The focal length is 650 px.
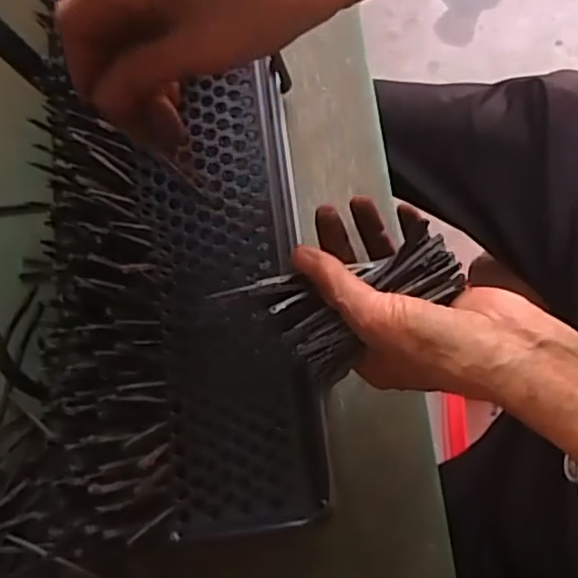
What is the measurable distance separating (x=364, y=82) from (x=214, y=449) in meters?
0.296

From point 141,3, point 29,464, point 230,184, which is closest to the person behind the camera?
point 141,3

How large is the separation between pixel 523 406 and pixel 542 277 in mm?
251

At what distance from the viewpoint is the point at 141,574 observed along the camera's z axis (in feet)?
1.444

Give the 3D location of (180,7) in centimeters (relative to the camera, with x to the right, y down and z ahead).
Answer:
(-4.5, -12.2, 28.1)

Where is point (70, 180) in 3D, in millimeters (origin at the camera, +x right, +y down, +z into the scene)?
(-123, -64, 392)

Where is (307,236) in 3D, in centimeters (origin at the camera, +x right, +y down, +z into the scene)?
(1.6, -4.0, 48.5)

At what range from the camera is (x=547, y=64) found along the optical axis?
1144 mm

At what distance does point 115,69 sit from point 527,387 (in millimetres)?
235

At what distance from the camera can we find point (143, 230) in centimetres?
41.0

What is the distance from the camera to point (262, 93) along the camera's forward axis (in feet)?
1.330

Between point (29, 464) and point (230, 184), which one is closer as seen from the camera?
point (230, 184)

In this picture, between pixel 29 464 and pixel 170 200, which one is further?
pixel 29 464

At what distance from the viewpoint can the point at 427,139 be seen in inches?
22.05

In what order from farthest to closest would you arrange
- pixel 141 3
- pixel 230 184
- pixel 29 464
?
pixel 29 464
pixel 230 184
pixel 141 3

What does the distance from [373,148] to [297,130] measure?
0.062 meters

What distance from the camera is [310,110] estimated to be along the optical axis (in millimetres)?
504

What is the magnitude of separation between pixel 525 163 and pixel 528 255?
0.248ft

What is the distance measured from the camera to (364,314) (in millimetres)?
321

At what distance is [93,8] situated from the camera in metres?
0.283

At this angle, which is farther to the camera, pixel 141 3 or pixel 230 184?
pixel 230 184

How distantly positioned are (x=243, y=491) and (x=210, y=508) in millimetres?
21

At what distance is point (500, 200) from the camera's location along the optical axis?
0.532 meters
